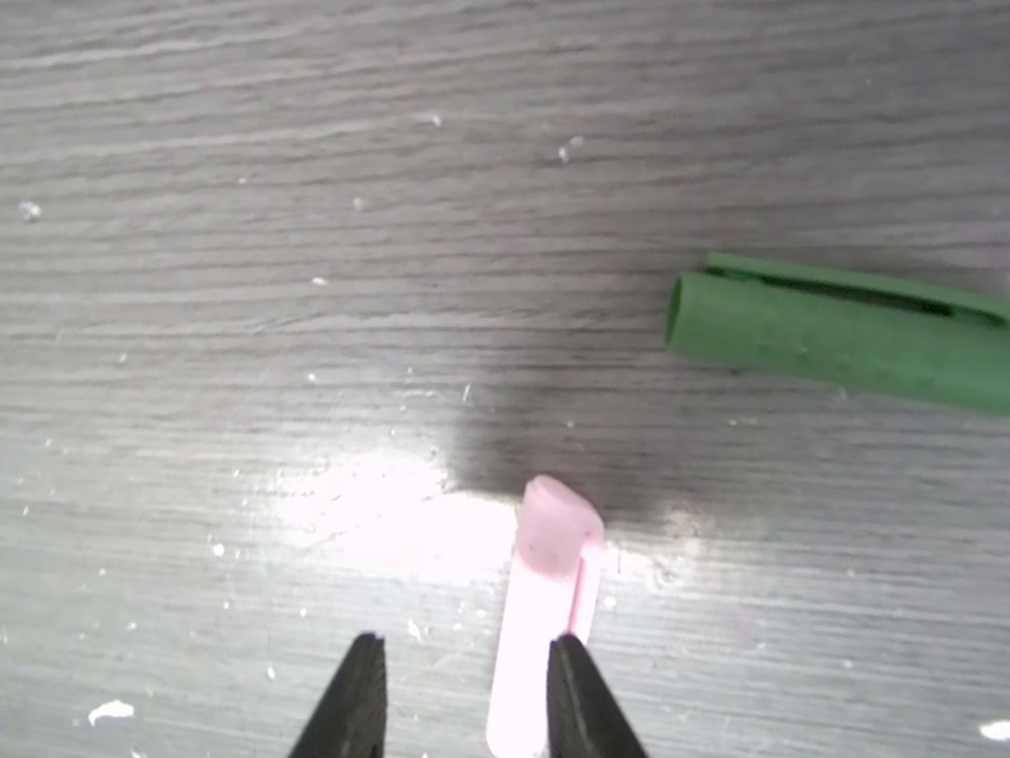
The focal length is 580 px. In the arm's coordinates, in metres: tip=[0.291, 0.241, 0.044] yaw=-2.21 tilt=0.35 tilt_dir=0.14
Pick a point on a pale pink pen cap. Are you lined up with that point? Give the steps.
Pale pink pen cap: at (561, 531)
Spot straight below the gripper: (500, 549)
Gap right in the image ≈ 0.013 m
Gap up in the image ≈ 0.010 m
Image right, in the arm's axes = (cos(yaw), sin(yaw)) = (cos(-2.21), sin(-2.21)) = (-0.597, -0.803)
Image up, in the arm's axes = (-sin(yaw), cos(yaw)) = (0.803, -0.597)
Move = gap right * image right + gap up * image up = 0.013 * (-0.597, -0.803) + 0.010 * (0.803, -0.597) = (0.000, -0.016) m
New position = tip + move = (0.291, 0.241) + (0.000, -0.016) = (0.291, 0.225) m
Length of the move = sqrt(0.000^2 + (-0.016)^2) = 0.016 m
Lined up (within 0.02 m)? 0.016 < 0.02, so yes
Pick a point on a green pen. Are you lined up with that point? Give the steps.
Green pen: at (918, 340)
Spot straight below the gripper: (500, 549)
Gap right in the image ≈ 0.068 m
Gap up in the image ≈ 0.048 m
Image right, in the arm's axes = (cos(yaw), sin(yaw)) = (cos(-2.21), sin(-2.21)) = (-0.597, -0.803)
Image up, in the arm's axes = (-sin(yaw), cos(yaw)) = (0.803, -0.597)
Move = gap right * image right + gap up * image up = 0.068 * (-0.597, -0.803) + 0.048 * (0.803, -0.597) = (-0.002, -0.083) m
New position = tip + move = (0.291, 0.241) + (-0.002, -0.083) = (0.289, 0.158) m
Length of the move = sqrt((-0.002)^2 + (-0.083)^2) = 0.083 m
Lined up (within 0.02 m)? 0.083 >= 0.02, so no
